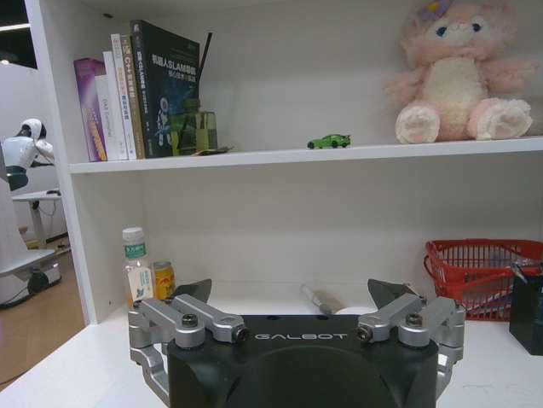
**how far is it point [64, 80] to the green toy car located at [330, 141]
Roughly is fine. Tell me briefly.**
Point [64, 80] and the green toy car located at [330, 141] sit about 53 cm from each other.

**How much distance separates the camera from the green toy car located at [330, 141]? Roughly is fine. Tell me briefly.**
The camera sees the green toy car located at [330, 141] at a depth of 60 cm.

**How far back from the lens is point [482, 247]? Roughly is fine. Tell me briefly.**
The camera is separated from point [482, 247] by 75 cm.

